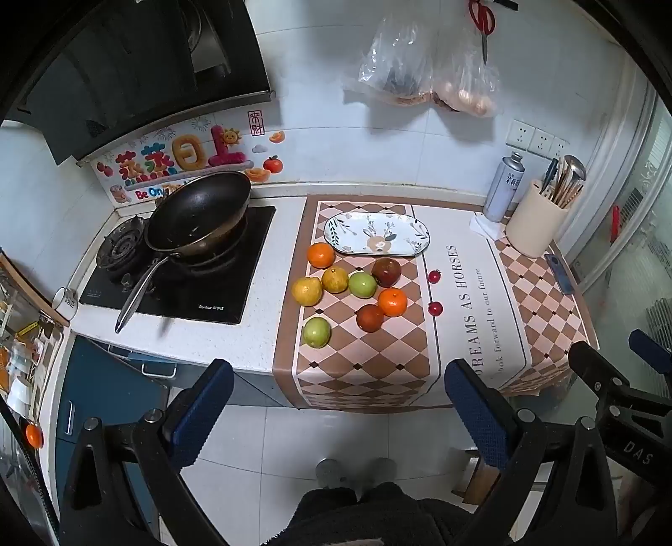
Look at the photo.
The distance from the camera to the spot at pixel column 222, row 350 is five hundred two millimetres.
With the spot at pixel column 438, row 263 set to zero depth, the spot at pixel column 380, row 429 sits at four hundred forty-four millimetres.
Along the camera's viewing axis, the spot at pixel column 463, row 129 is five hundred seventy-five millimetres out.
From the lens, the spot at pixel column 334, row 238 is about six hundred sixty-five millimetres away.
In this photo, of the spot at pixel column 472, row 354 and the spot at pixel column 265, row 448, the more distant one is the spot at pixel column 265, row 448.
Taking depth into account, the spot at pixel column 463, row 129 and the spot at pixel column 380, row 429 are one thousand two hundred thirty-eight millimetres apart.
